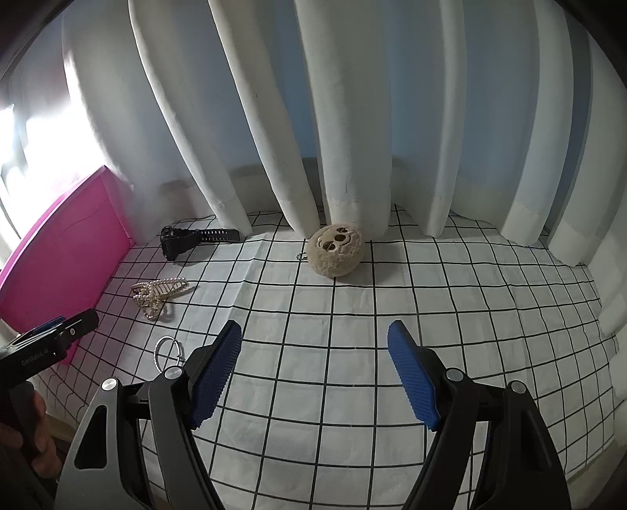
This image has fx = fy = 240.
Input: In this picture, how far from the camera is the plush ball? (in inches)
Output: 11 inches
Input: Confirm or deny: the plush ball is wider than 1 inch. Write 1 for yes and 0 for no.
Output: 1
